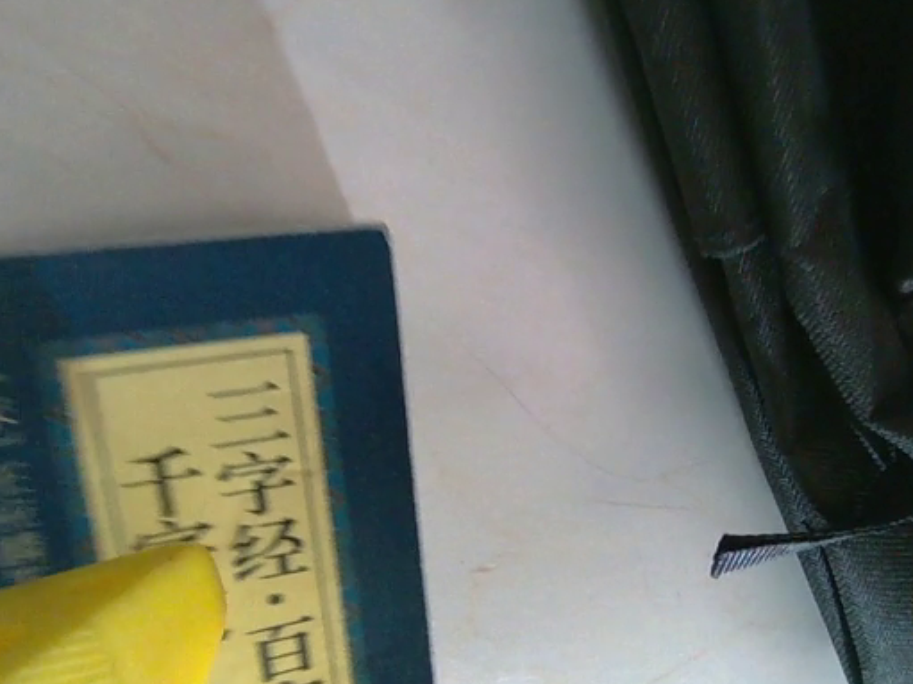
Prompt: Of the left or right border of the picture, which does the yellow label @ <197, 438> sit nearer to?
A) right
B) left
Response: B) left

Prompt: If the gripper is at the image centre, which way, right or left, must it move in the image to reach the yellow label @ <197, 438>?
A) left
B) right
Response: A) left

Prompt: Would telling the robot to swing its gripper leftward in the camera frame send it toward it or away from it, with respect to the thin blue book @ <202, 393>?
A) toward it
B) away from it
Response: A) toward it

